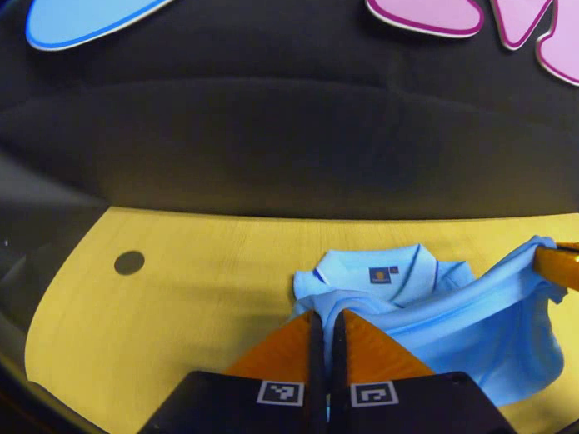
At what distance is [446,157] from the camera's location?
0.887 ft

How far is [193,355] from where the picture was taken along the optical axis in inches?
9.40

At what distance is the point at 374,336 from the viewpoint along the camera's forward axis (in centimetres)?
10.8

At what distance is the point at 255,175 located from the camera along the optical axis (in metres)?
0.32

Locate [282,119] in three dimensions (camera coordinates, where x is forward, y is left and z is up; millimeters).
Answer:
(247, 9, 106)

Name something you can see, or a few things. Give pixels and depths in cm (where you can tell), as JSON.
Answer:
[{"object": "light blue polo shirt", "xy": [474, 341]}, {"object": "wooden table", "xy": [174, 321], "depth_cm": 27.0}]

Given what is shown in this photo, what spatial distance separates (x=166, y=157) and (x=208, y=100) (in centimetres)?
10.7

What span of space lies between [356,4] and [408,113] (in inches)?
5.25

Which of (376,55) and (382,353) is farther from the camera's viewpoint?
(376,55)

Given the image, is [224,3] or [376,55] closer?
[224,3]

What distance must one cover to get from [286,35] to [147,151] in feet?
0.71

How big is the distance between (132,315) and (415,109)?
0.41 m

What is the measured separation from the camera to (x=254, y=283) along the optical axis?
32.1 centimetres

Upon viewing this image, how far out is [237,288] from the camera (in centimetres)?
31.4

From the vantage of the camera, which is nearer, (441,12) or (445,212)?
(441,12)

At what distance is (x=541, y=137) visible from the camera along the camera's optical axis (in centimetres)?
22.0

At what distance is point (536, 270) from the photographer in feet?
0.41

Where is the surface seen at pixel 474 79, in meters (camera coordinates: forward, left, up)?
(0.181, -0.173, 0.150)
